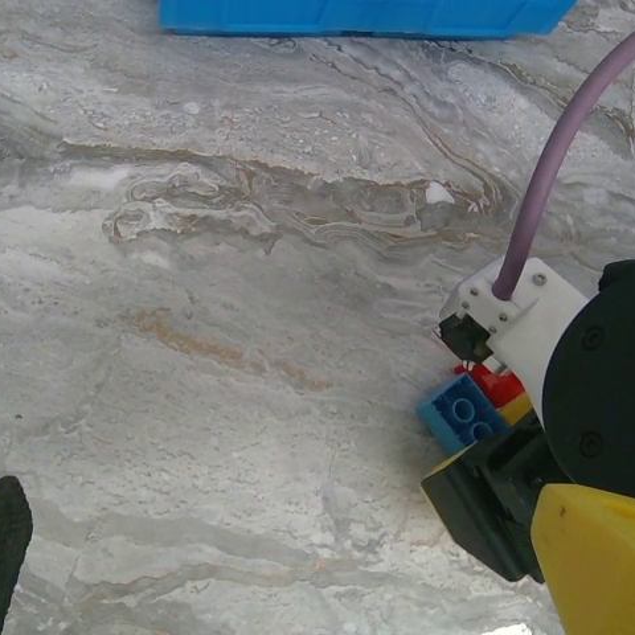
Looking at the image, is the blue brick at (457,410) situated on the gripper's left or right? Right, no doubt.
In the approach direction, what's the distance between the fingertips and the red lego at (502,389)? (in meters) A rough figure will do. 0.19 meters from the fingertips.
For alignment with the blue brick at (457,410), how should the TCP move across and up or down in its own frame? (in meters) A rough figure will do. Shift 0.10 meters to the right and 0.10 meters down.
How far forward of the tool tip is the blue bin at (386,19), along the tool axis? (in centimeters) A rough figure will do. Looks like 35 centimeters.
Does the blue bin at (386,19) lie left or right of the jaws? Right for the blue bin at (386,19).
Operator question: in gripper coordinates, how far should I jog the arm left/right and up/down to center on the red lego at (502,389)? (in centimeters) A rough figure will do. To center the red lego at (502,389) on the tool axis, the gripper moves 13 centimeters to the right and 10 centimeters down.
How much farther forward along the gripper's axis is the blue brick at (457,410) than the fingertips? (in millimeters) Something like 178 millimeters.
